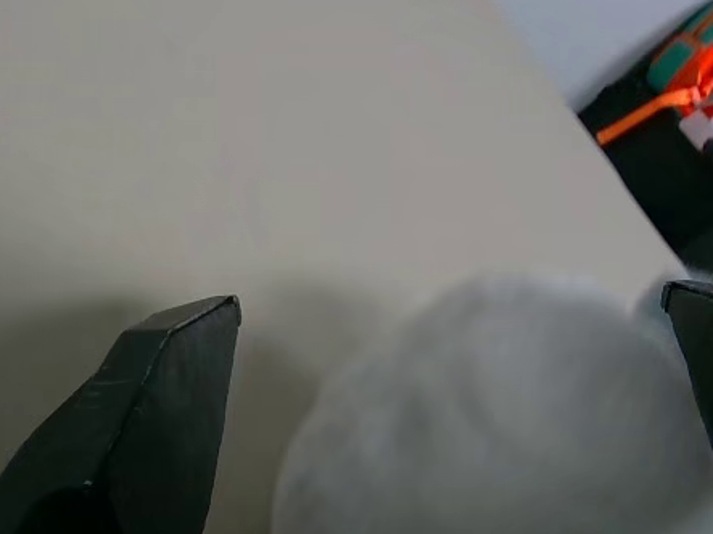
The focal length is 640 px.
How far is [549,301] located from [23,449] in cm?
7.3

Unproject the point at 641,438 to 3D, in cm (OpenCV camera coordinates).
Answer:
(4.1, 2.5, 8.9)

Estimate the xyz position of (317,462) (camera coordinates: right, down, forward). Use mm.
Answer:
(-6, 29, 95)

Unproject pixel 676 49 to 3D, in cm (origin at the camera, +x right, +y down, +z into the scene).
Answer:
(55.2, -37.6, 103.7)

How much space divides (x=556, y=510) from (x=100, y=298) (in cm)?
8.9

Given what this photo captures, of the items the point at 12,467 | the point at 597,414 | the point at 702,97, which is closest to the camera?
the point at 12,467

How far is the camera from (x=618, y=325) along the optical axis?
0.09m

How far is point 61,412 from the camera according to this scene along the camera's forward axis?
6.8cm

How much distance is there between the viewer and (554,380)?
0.09m

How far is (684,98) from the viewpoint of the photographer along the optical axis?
3.356 ft

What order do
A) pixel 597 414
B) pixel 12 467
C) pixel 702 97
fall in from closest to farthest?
1. pixel 12 467
2. pixel 597 414
3. pixel 702 97

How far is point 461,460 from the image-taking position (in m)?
0.09

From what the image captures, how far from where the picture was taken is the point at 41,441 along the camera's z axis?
6.5cm

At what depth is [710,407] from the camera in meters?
0.09

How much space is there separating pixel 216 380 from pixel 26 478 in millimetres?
33

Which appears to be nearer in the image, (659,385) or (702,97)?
(659,385)

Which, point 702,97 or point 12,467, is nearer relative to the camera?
point 12,467

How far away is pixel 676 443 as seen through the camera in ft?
0.29

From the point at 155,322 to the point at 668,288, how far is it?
0.08 meters

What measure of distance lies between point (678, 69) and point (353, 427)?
3.733 feet

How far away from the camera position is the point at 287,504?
98 mm
